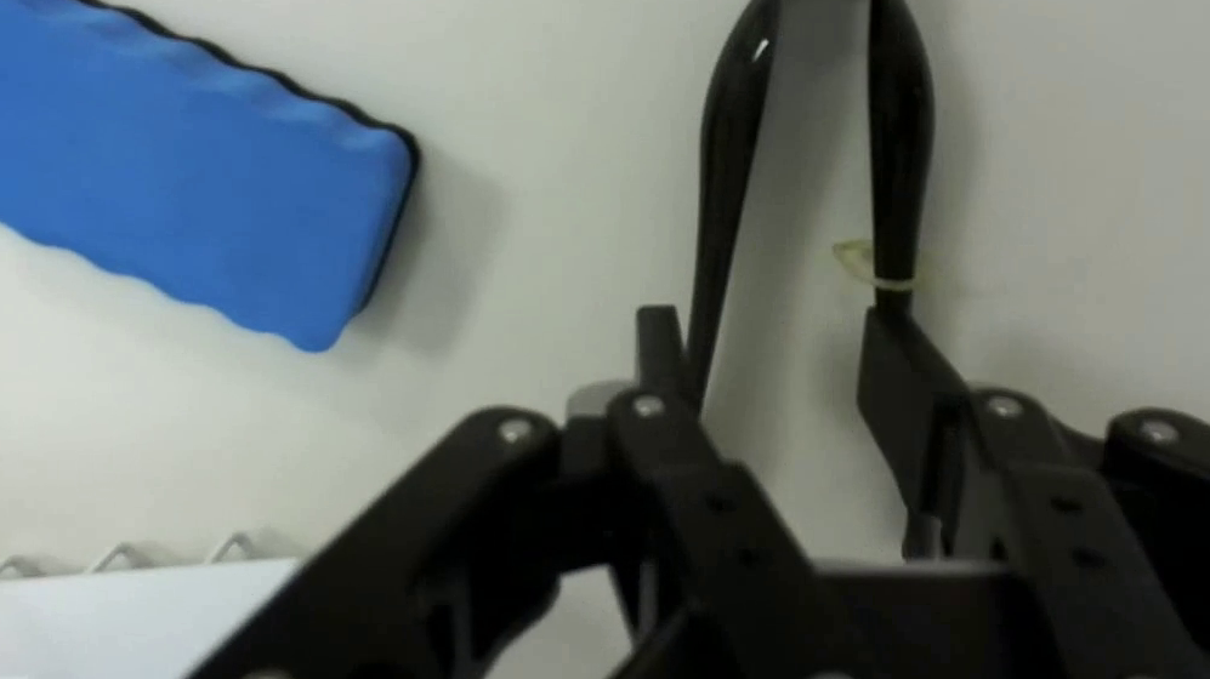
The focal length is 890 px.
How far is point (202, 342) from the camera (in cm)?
22.9
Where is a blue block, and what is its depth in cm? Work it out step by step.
Pixel: (146, 146)
Endpoints: (84, 257), (175, 34)
Span in the image = sqrt((175 - 84)^2 + (257 - 34)^2) = 241 px
Physical span: about 5.3 cm
Depth = focal length * physical span / span in the image = 890 * 5.3 / 241 = 19.6 cm
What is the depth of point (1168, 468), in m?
0.113
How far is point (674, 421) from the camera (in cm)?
12.3
